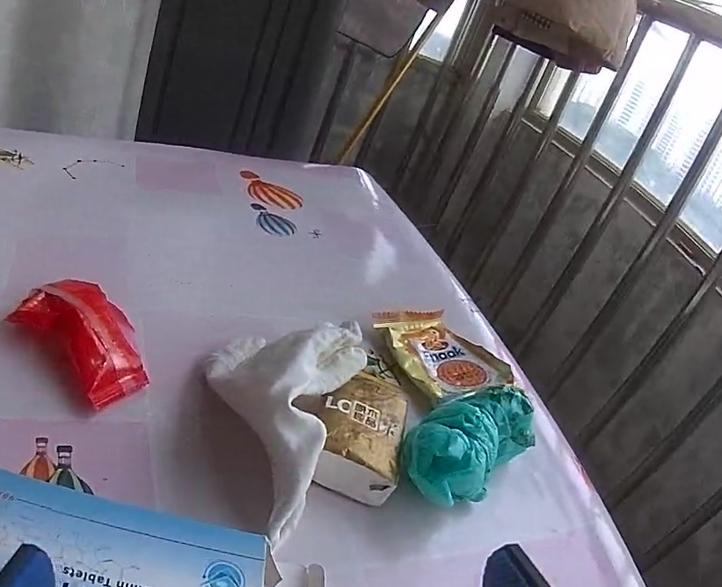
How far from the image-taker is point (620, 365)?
1023 millimetres

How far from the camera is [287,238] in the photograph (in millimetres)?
498

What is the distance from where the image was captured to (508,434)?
1.082 ft

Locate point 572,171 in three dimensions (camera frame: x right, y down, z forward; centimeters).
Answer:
(49.6, -30.1, 118.6)

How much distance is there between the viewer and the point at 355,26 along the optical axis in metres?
1.304

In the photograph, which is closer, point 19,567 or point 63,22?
point 19,567

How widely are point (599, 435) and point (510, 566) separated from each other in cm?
108.8

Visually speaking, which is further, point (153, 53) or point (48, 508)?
point (153, 53)

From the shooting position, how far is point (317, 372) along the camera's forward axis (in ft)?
0.948

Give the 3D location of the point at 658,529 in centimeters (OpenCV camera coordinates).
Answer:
(59.2, 40.5, 85.7)

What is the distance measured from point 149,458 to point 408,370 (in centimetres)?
19.9

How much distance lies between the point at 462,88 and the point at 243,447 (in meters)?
1.589

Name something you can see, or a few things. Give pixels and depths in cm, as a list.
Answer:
- dark cabinet (254, 25): 88.8 cm
- white cloth (285, 395): 24.7 cm
- red wrapper (80, 342): 27.2 cm
- gold snack packet (443, 360): 41.6 cm
- crumpled green bag (465, 448): 28.3 cm

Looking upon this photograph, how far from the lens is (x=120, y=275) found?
367mm

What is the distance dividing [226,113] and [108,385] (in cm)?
81.5

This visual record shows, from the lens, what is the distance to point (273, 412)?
0.806 ft

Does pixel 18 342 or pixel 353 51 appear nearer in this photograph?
pixel 18 342

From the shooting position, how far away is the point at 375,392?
321 millimetres
